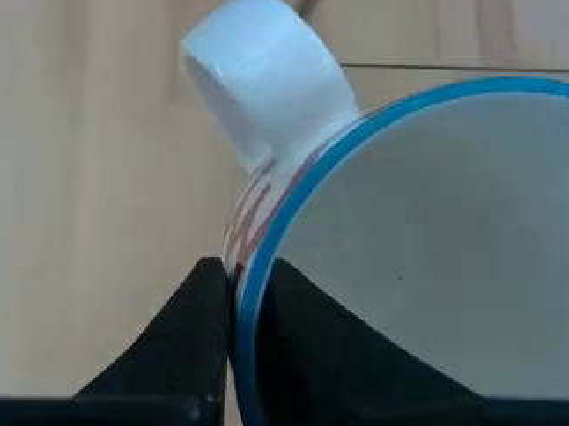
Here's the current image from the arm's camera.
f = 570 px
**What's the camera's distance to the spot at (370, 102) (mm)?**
297mm.

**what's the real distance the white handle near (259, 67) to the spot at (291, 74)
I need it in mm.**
6mm.

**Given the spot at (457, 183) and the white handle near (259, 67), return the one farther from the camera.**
The spot at (457, 183).

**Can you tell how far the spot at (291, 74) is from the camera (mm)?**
107mm.

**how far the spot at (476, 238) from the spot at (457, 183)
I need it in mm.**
13mm.

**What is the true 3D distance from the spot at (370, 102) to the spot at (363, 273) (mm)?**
183mm.

